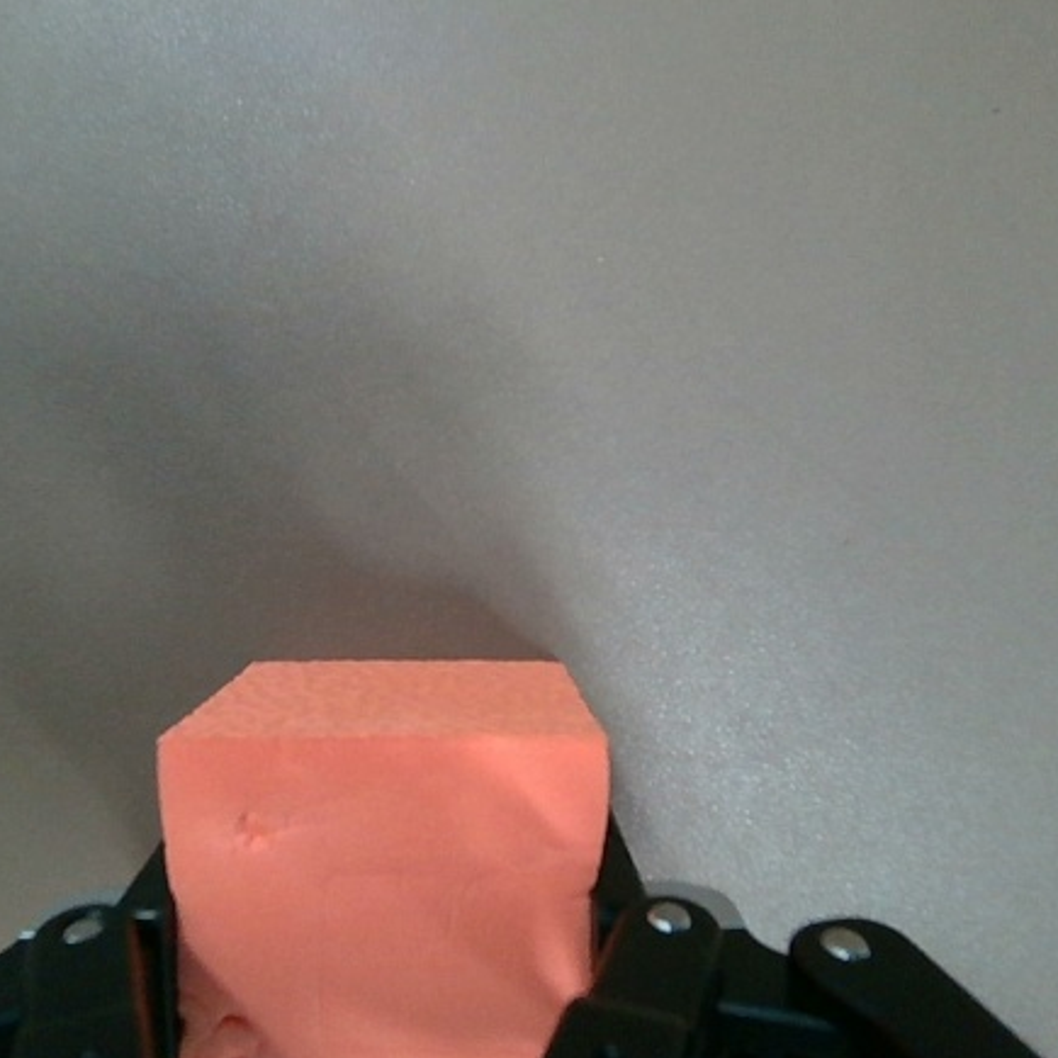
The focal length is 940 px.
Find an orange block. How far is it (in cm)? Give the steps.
Location: (385, 828)
Edge pixels: (169, 863), (597, 863)
Span in the image = 597 - 169 = 428 px
Actual span ≈ 5.4 cm
Distance from the camera = focal length × actual span / span in the image = 940 × 5.4 / 428 = 11.9 cm
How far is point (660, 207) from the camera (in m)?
0.184
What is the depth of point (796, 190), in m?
0.184
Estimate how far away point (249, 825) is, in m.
0.118
